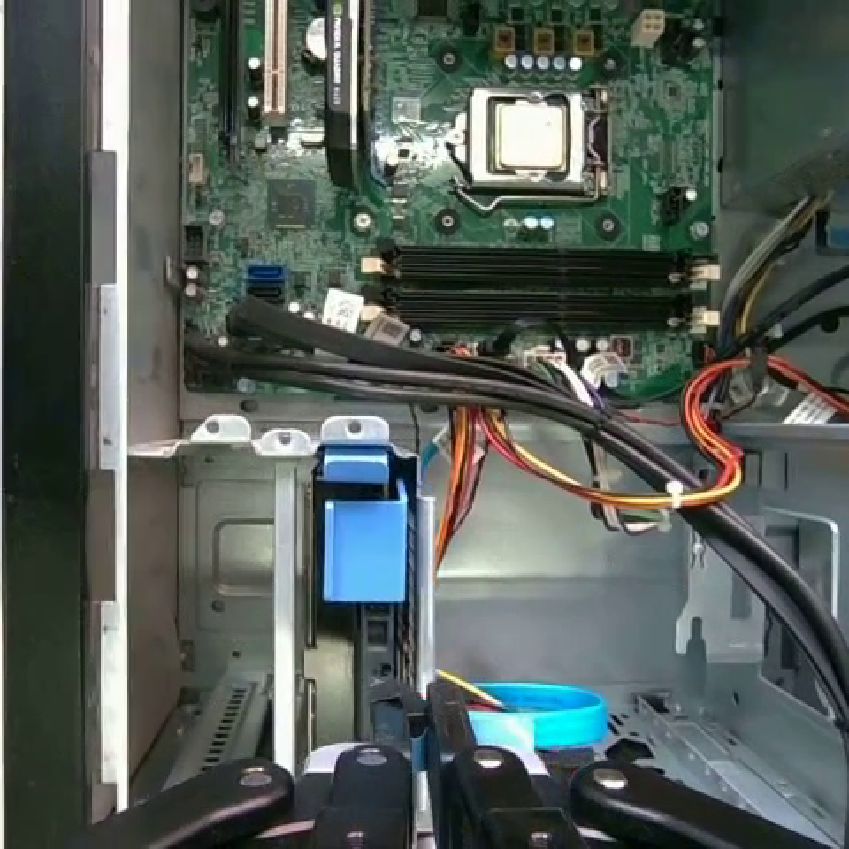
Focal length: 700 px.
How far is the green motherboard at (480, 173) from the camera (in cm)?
32.8
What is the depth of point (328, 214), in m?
0.320
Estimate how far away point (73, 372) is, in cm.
16.1
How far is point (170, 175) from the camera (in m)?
0.306
